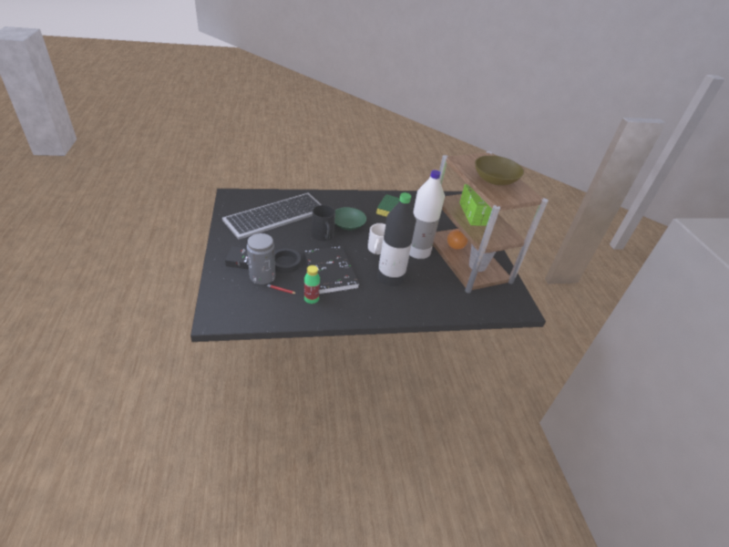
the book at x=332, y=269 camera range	5 ft.
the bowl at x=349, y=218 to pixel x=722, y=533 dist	5 ft.
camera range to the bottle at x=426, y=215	5 ft.
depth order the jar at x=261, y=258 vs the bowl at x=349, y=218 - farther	The bowl.
